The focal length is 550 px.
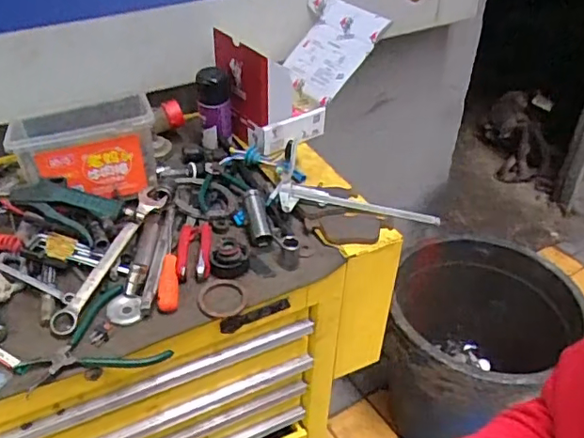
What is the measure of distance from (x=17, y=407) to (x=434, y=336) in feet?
4.511

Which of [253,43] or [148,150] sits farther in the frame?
[253,43]

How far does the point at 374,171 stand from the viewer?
5.092 feet

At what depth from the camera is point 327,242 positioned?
76.6 centimetres

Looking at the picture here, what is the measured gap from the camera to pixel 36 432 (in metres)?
0.670

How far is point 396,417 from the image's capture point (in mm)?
1633

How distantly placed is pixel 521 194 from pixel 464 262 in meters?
1.030

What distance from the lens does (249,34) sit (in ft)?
3.385

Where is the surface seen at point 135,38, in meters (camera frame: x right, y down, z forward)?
(-0.287, -0.333, 0.996)

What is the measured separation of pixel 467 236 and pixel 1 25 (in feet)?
4.108

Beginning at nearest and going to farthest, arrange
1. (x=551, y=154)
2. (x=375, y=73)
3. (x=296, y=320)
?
1. (x=296, y=320)
2. (x=375, y=73)
3. (x=551, y=154)

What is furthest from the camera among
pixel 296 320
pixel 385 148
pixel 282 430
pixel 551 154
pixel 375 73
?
pixel 551 154

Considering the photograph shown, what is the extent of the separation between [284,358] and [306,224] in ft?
0.684

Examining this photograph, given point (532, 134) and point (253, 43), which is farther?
point (532, 134)

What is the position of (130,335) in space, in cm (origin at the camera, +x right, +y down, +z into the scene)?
(-19.4, 14.0, 65.1)

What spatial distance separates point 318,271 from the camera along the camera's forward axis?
2.396 feet

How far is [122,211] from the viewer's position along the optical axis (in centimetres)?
73.8

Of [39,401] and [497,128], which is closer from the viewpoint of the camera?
[39,401]

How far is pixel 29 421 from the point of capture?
2.147 ft

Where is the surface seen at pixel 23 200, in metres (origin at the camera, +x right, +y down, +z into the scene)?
(-0.364, -0.025, 0.724)

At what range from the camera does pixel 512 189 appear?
2.460 m

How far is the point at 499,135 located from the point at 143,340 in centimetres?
220.2

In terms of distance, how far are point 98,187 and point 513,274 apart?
1.231m
